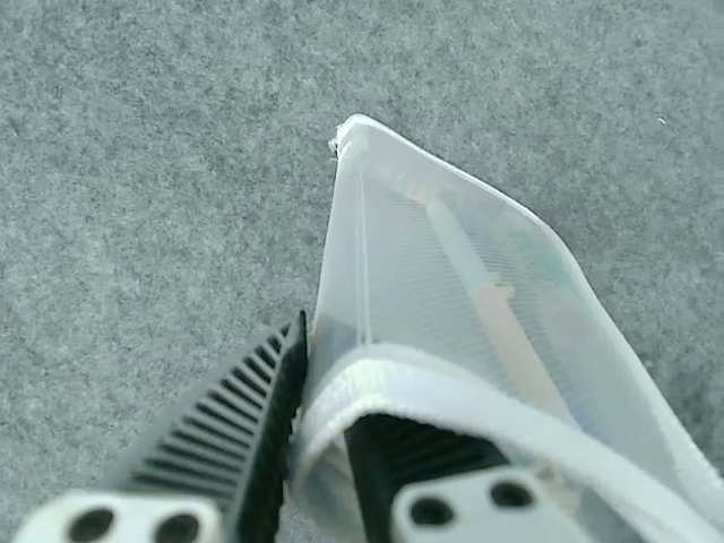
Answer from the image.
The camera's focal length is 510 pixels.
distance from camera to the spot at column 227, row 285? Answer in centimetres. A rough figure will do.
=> 27cm
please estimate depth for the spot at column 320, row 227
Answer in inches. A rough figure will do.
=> 11in
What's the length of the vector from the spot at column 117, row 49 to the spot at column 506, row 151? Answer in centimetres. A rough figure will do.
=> 22cm
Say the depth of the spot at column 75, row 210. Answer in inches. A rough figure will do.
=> 10in
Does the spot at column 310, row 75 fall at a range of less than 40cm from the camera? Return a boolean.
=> true
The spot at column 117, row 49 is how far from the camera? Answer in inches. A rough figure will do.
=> 11in
